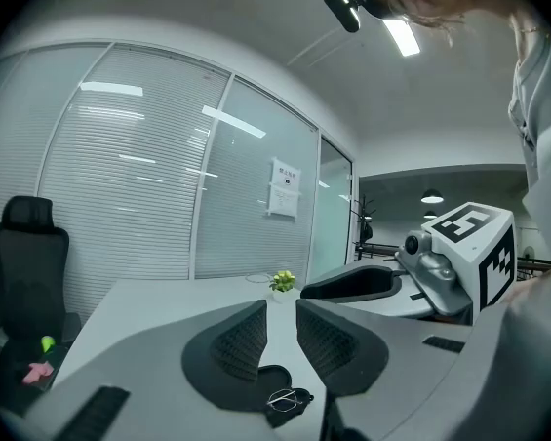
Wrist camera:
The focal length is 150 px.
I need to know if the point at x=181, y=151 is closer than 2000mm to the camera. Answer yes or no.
Yes

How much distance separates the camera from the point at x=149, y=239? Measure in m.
0.683m

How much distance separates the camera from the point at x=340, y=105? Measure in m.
1.932m

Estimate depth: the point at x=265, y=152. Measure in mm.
1144mm

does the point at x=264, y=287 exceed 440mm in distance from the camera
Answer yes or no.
Yes

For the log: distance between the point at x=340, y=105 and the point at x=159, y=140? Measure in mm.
2527mm

